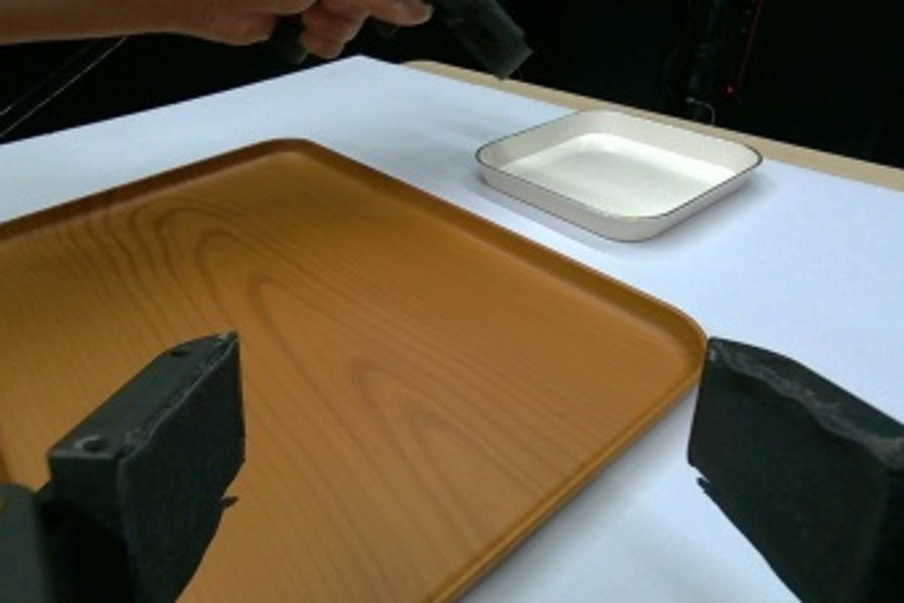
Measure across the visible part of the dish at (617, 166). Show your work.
Physical size ≈ 15.6 cm
Opposite edges: (489, 144), (716, 201)
Apparent size = √((716 - 489)² + (201 - 144)²) = 234 px
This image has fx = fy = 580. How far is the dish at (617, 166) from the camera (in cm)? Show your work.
Distance = focal length × physical size / apparent size = 580 × 15.6 / 234 = 38.7 cm
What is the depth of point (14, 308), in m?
0.32
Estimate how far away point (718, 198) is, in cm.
36.1
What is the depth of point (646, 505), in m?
0.20
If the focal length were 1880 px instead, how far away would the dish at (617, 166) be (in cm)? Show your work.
Distance = focal length × physical size / apparent size = 1880 × 15.6 / 234 = 125.3 cm
